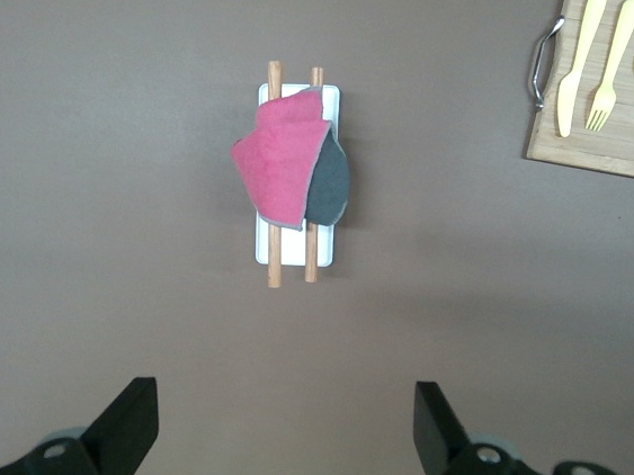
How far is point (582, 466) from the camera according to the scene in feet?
0.336

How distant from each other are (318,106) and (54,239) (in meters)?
0.426

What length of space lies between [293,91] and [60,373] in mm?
533

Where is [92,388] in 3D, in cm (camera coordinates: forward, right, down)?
(64.5, -33.6, 22.7)

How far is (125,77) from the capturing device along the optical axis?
58.4 centimetres

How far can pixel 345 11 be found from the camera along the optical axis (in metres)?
0.566

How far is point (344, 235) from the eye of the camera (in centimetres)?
60.6

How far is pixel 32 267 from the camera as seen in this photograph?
24.48 inches

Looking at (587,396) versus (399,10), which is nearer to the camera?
(399,10)

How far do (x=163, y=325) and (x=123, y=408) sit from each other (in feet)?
1.751

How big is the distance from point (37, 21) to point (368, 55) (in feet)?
1.451

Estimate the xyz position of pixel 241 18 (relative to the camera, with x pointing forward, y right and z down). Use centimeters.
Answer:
(57.0, -9.9, -28.7)

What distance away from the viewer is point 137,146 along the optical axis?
59.6cm

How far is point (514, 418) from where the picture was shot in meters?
0.634

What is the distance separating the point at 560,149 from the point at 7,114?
2.450 feet

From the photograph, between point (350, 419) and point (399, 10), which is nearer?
point (399, 10)

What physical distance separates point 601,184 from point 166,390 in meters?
0.680

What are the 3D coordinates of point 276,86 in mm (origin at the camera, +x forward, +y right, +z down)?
(461, -43, -160)

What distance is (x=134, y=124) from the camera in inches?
23.31

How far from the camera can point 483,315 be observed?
2.018 ft

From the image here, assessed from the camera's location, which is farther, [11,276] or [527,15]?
[11,276]
